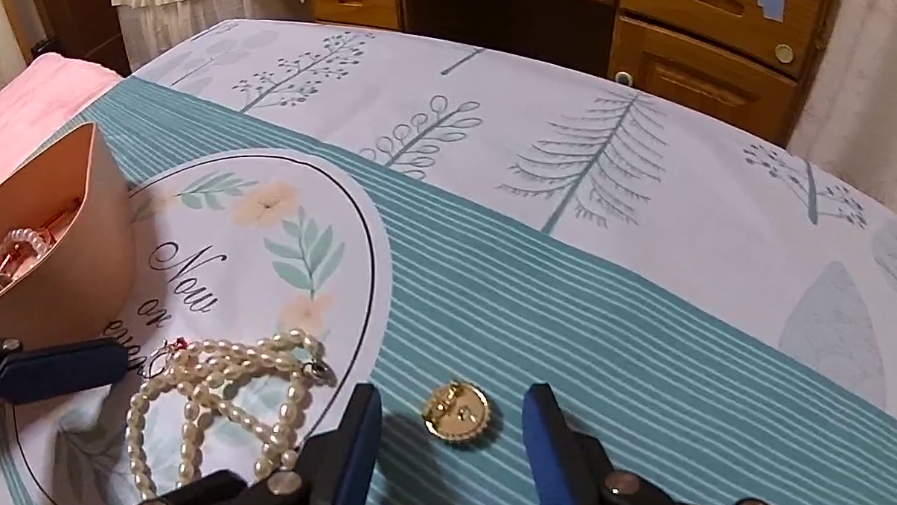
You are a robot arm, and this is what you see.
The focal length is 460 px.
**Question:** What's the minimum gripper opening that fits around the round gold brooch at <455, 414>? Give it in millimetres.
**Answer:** The true width of the round gold brooch at <455, 414> is 19 millimetres.

